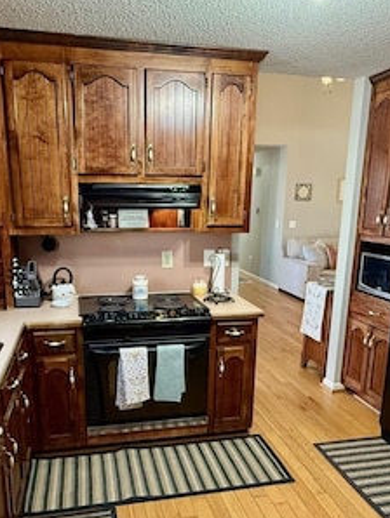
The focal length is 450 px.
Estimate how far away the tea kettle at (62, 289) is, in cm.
287.1
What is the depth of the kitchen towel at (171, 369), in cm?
270.7
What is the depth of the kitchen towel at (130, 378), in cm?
265.8
